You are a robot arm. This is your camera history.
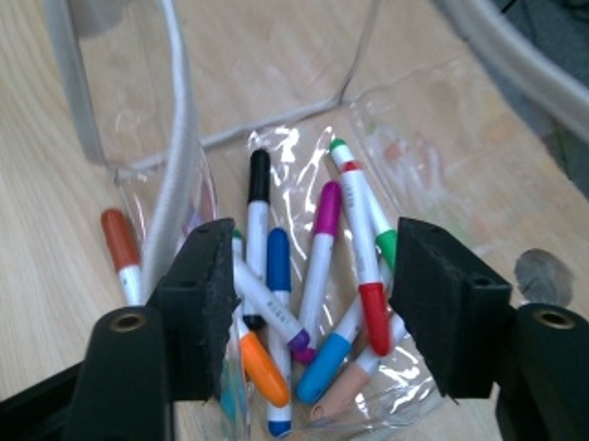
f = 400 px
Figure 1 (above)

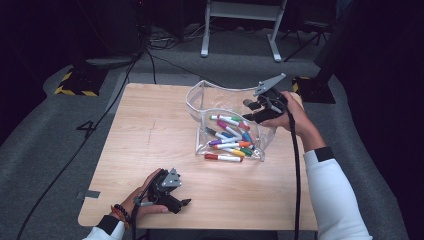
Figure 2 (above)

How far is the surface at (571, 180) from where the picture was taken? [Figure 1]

362 mm

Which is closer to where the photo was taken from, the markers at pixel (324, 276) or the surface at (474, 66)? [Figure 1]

The markers at pixel (324, 276)

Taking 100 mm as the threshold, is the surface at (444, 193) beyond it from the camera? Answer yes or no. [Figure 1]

Yes

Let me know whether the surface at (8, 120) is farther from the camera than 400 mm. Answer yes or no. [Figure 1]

No

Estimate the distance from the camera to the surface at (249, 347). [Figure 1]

241 mm

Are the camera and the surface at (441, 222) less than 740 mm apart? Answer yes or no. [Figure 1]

Yes

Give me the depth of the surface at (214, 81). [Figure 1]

342 mm

